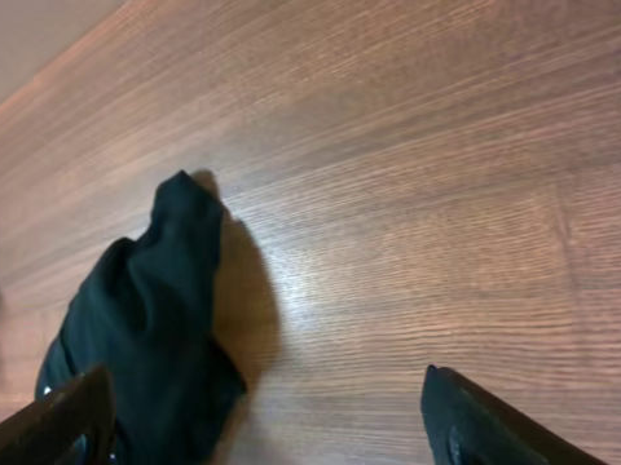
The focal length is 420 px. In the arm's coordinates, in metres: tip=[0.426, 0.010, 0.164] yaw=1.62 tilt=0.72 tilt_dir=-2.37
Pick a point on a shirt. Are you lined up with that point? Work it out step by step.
Shirt: pixel (148, 322)
Where the gripper would land, going straight down: (428, 315)
Gap right in the image ≈ -0.167 m
Gap up in the image ≈ -0.010 m
Image right, in the arm's axes = (cos(yaw), sin(yaw)) = (cos(1.62), sin(1.62)) = (-0.049, 0.999)
Image up, in the arm's axes = (-sin(yaw), cos(yaw)) = (-0.999, -0.049)
Move = gap right · image right + gap up · image up = -0.167 · (-0.049, 0.999) + (-0.010) · (-0.999, -0.049) = (0.018, -0.166) m
Target = tip + move = (0.426, 0.010) + (0.018, -0.166) = (0.444, -0.156) m
Distance to move = √(0.018² + (-0.166)²) = 0.167 m
Lined up (within 0.02 m)? 0.167 ≥ 0.02, so no
